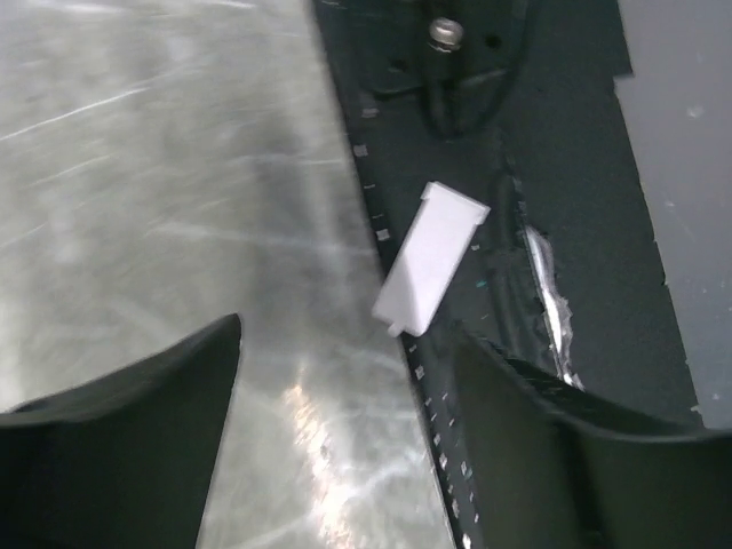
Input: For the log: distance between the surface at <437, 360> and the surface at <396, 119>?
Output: 0.11 meters
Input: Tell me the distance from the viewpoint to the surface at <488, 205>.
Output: 0.19 meters
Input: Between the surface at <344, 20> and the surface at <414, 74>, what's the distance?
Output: 0.04 meters
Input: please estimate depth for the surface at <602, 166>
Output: 0.19 meters
